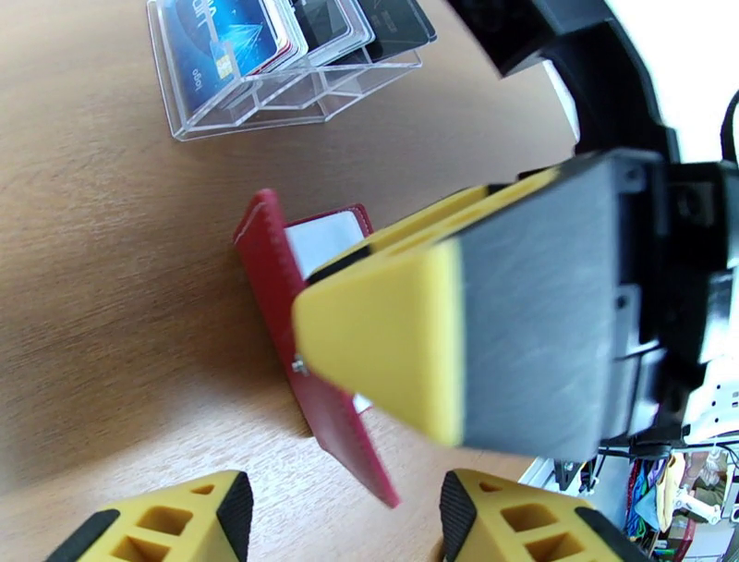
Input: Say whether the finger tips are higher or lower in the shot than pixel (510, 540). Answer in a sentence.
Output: The finger tips are higher in the shot.
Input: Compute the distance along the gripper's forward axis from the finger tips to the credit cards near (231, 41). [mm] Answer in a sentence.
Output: In the gripper's forward direction, the gap from the tips to the credit cards near (231, 41) measures 112 mm.
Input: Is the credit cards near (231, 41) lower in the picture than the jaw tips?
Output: No.
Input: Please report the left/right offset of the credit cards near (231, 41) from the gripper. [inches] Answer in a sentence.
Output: Centering the tool tip on the credit cards near (231, 41) calls for a sideways translation of 2.1 in to the left.
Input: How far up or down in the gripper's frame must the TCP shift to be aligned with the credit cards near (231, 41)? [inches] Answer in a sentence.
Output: In the gripper's own frame, the vertical correction needed to align with the credit cards near (231, 41) is 4.6 in up.
